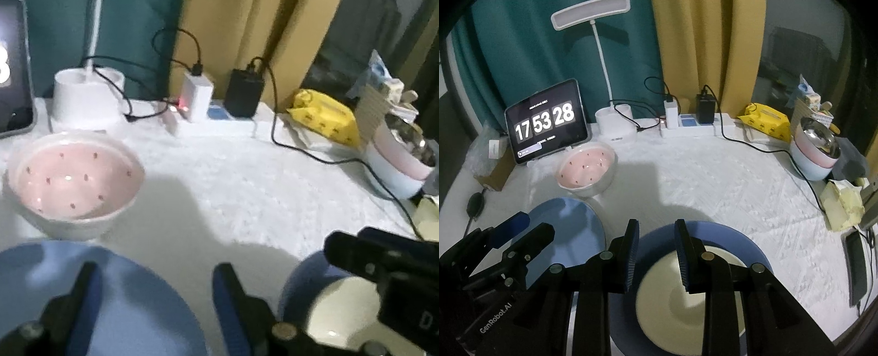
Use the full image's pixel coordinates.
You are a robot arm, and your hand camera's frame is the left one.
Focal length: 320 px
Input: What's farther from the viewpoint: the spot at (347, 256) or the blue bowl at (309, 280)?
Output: The blue bowl at (309, 280)
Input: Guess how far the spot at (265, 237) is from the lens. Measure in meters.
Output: About 0.339 meters
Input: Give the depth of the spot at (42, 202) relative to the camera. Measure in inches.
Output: About 10.6 inches
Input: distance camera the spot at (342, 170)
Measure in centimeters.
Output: About 50.0 centimeters
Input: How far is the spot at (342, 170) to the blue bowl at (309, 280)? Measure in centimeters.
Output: About 32.9 centimeters
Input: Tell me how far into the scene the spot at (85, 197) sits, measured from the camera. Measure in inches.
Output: About 11.7 inches
